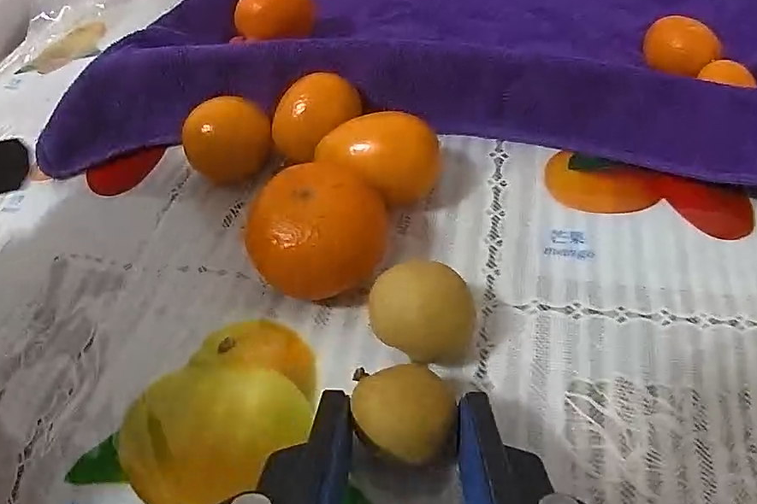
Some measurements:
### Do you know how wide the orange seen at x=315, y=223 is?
4.0 centimetres

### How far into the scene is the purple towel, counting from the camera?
25.7 centimetres

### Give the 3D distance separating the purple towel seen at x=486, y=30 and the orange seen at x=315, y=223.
17.8 centimetres

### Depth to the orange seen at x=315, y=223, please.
13.9 centimetres

